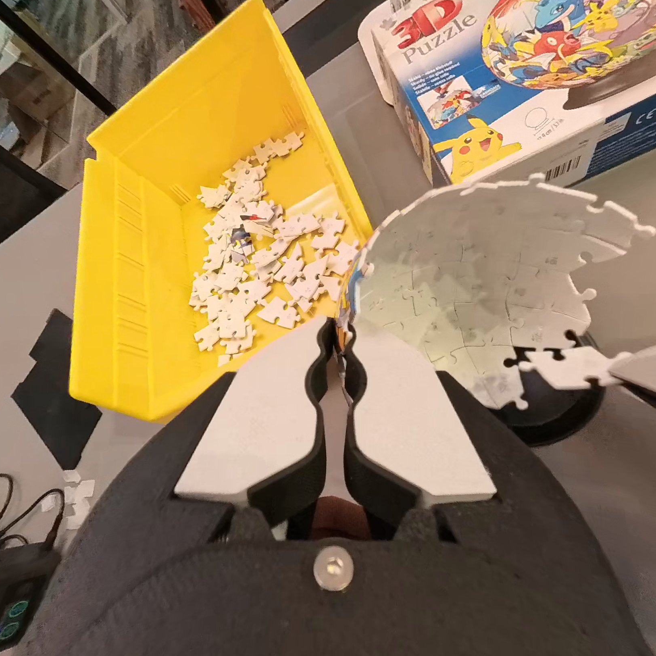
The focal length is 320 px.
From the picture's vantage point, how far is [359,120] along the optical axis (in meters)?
0.334

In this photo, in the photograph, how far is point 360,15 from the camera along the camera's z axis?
1.291ft

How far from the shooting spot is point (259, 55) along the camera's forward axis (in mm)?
316

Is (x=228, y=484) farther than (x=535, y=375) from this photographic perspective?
No

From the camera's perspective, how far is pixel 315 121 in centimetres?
20.4

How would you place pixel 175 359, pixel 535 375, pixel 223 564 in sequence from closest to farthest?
pixel 223 564
pixel 535 375
pixel 175 359

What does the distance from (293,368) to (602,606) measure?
0.077m

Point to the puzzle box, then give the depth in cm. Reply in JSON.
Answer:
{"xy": [536, 94], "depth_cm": 20.2}

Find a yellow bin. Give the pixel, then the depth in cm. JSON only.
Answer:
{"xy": [125, 249], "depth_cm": 30.4}

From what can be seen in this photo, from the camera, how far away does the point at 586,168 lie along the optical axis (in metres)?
0.209

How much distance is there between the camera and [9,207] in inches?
33.41

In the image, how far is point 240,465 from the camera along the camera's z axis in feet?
0.221

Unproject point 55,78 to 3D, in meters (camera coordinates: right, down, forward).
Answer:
(-2.272, -2.071, 2.906)

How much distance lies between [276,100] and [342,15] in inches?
6.58

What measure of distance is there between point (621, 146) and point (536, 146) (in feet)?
0.197

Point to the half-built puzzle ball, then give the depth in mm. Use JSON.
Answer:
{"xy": [473, 287], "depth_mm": 181}

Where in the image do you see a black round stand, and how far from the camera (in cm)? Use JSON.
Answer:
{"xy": [557, 413], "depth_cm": 17.0}

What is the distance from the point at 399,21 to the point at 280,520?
35.8cm

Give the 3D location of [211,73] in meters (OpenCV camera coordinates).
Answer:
(-0.108, -0.235, 0.320)

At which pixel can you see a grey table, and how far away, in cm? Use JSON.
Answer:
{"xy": [3, 299], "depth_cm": 57.0}

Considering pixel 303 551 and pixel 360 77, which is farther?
pixel 360 77

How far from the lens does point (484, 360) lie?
18.4 centimetres
